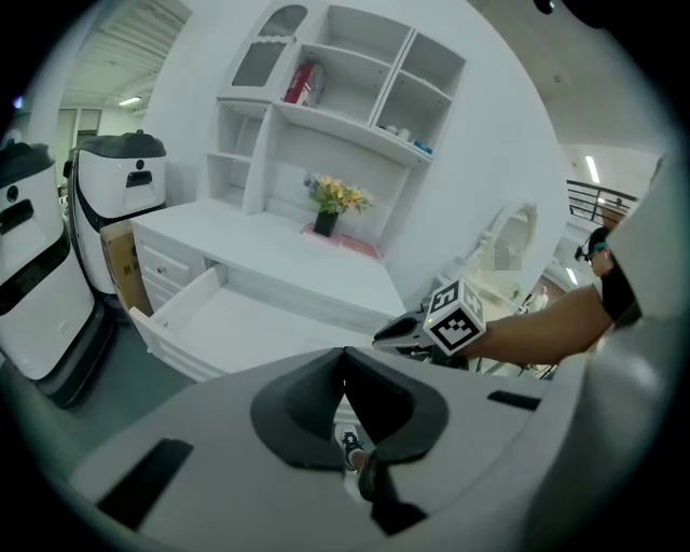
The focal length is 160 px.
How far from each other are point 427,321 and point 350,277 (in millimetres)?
364

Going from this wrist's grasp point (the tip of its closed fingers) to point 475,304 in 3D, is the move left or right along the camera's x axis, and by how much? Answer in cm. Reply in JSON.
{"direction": "right", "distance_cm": 18.1}

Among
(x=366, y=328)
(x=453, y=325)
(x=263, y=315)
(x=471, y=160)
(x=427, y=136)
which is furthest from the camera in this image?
(x=471, y=160)

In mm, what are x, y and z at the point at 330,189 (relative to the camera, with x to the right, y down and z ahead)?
(-53, -330, 599)

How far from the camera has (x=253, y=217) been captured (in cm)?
70.6

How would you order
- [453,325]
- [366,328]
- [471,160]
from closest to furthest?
[453,325], [366,328], [471,160]

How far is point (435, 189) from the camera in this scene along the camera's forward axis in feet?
2.71

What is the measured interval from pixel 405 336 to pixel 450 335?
82 mm

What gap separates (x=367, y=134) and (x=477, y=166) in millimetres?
765

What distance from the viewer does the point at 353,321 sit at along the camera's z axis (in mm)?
522

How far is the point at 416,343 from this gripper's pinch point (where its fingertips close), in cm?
17.4

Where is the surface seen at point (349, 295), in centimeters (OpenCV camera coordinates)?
(1.7, 6.7, 46.5)

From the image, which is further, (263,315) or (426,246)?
(426,246)

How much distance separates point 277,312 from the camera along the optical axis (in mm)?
470

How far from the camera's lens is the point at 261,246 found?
1.666 ft

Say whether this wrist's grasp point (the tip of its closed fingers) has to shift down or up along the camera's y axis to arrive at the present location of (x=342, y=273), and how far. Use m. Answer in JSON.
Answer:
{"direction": "up", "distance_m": 0.051}

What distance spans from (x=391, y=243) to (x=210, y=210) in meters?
0.86

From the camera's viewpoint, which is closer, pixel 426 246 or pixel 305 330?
pixel 305 330

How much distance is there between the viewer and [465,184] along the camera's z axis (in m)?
0.80

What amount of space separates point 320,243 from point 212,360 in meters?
0.58

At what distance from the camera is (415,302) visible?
121.2cm

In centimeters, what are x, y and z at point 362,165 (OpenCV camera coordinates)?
(10.1, -57.7, 77.8)

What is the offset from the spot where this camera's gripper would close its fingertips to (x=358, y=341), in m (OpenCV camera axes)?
(0.038, 0.165, 0.384)

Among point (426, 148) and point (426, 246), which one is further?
point (426, 246)

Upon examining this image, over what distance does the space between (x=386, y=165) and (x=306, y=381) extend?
0.98m

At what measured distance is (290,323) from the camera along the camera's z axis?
17.82 inches

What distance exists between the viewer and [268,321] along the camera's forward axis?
0.43 meters
